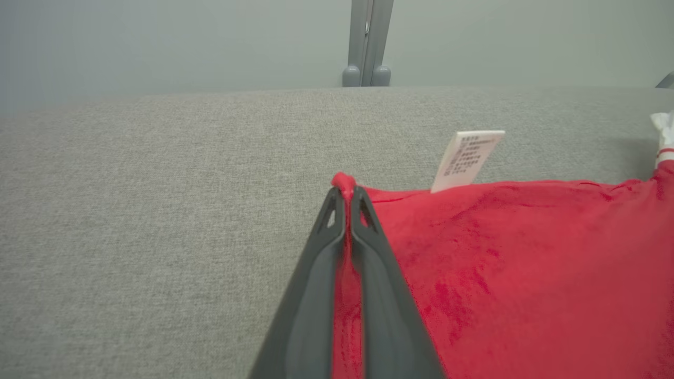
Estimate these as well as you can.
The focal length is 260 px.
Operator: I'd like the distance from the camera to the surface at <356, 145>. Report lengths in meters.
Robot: 0.205
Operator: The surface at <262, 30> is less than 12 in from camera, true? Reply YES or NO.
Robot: NO
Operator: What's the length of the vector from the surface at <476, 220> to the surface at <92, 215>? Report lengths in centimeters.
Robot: 24.4
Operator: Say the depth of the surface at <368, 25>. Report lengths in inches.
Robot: 19.7
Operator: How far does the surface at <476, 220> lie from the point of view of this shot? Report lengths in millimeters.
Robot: 159
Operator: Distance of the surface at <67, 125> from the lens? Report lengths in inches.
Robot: 8.7
